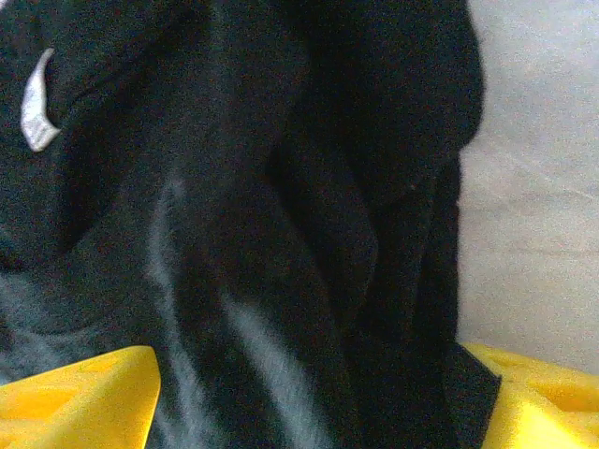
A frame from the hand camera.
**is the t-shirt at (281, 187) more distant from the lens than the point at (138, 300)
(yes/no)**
No

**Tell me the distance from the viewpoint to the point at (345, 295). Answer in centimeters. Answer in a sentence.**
The point at (345, 295) sits 9.0 cm from the camera.

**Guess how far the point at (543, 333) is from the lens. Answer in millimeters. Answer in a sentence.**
Seen from the camera, the point at (543, 333) lies at a depth of 91 mm.

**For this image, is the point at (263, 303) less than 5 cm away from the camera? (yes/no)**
No

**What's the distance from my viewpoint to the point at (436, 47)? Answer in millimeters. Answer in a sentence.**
The range from the camera to the point at (436, 47) is 86 mm.

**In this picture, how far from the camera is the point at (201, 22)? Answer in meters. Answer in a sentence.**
Measured from the camera, the point at (201, 22) is 0.099 m away.

